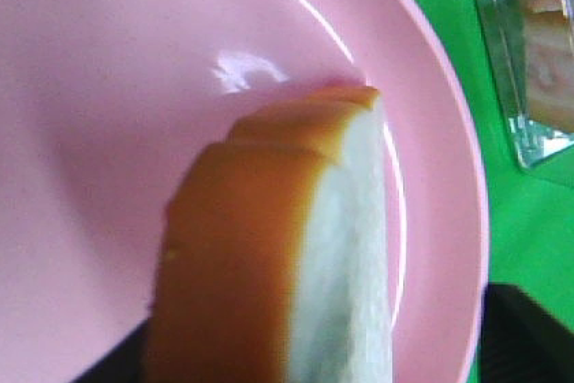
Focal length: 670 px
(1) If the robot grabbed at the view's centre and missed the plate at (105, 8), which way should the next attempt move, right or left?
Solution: Left.
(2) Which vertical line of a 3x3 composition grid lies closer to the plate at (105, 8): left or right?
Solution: Left.
